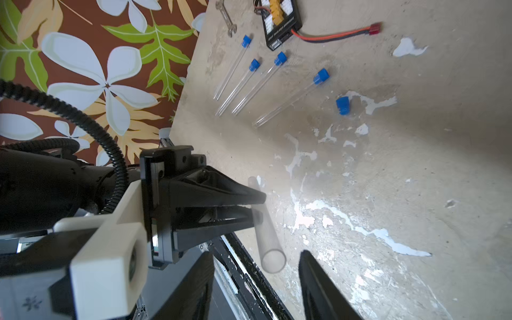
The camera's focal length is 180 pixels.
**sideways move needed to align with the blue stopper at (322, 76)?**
The lateral move that lines the hand up with the blue stopper at (322, 76) is 99 millimetres to the right.

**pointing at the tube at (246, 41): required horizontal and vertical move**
In the plane normal to the approach direction, the tool must move to align with the tube at (246, 41) by 23 millimetres to the left and 127 millimetres up.

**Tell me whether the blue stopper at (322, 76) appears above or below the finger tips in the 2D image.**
The blue stopper at (322, 76) appears above the finger tips in the 2D image.

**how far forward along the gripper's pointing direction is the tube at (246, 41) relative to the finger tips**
The along-axis distance from the fingertips to the tube at (246, 41) works out to 396 millimetres.

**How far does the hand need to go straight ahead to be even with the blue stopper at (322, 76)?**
Looking down the gripper's axis, the fingertips are behind the blue stopper at (322, 76) by 229 millimetres.

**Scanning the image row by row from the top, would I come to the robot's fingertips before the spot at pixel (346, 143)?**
No.

